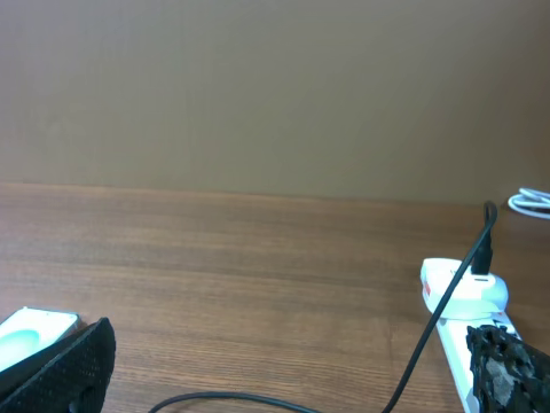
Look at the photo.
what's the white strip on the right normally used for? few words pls powering several plugged-in devices
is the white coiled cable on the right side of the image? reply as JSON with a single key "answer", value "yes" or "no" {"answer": "yes"}
How far away from the viewer does the spot at pixel (x=188, y=139) sit, in millimeters? A rough figure will do. The spot at pixel (x=188, y=139) lies at roughly 633 mm from the camera.
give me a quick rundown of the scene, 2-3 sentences A brown wood-grain surface sits in front of a plain greyish-beige wall. On the right there's a white power strip with a black cable that runs down and across the bottom of the view, plus a coiled white cable further back. Dark gripper fingers show at the lower left and lower right, with a pale, bright-topped object by the left one.
From this vantage point, how far off is the point near (x=10, y=337), in millimeters? A rough figure will do. The camera is separated from the point near (x=10, y=337) by 344 mm.
